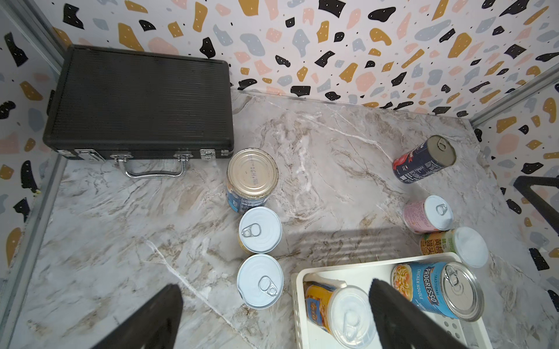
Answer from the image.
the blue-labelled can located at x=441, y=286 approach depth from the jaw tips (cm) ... 15.1
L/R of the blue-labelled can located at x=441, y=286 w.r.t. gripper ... right
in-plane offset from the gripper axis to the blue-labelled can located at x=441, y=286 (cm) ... 27.1 to the right and 20.0 down
